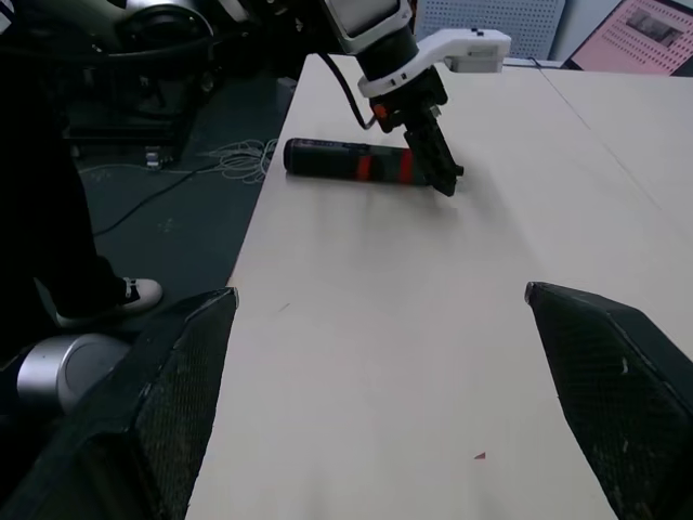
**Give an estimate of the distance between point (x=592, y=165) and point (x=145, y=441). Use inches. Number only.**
19.9

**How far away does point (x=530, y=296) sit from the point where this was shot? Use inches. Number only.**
4.1

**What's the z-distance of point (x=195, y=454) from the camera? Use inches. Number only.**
3.0

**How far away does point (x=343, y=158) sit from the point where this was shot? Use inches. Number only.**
15.6

